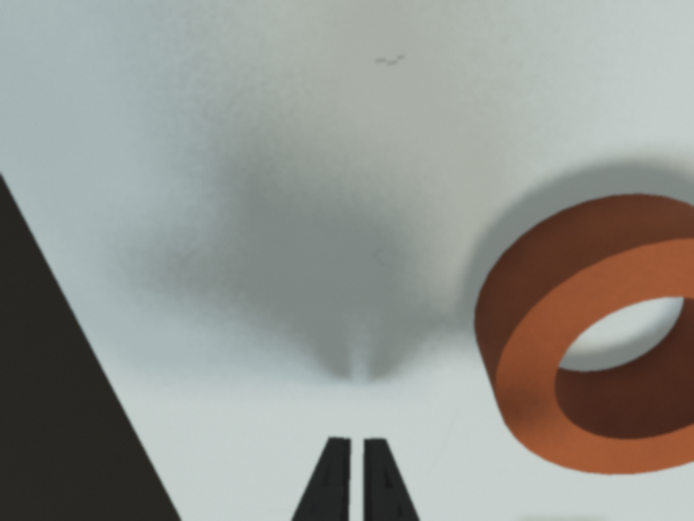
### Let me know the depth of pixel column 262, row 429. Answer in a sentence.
Measured from the camera, pixel column 262, row 429 is 11.7 centimeters away.

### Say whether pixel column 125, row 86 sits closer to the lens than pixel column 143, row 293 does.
Yes

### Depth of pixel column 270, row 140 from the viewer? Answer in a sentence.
The depth of pixel column 270, row 140 is 8.2 centimeters.

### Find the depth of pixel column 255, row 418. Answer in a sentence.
The distance from the camera to pixel column 255, row 418 is 11.5 centimeters.

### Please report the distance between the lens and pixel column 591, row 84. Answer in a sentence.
Pixel column 591, row 84 has a depth from the camera of 7.5 centimeters.

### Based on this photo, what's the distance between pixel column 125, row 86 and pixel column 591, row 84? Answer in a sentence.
distance from pixel column 125, row 86 to pixel column 591, row 84 is roughly 7.8 centimeters

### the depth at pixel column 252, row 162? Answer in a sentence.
Pixel column 252, row 162 is at a depth of 8.4 centimeters.

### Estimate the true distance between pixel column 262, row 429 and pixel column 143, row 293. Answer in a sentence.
Pixel column 262, row 429 and pixel column 143, row 293 sit about 4.6 centimeters from each other.

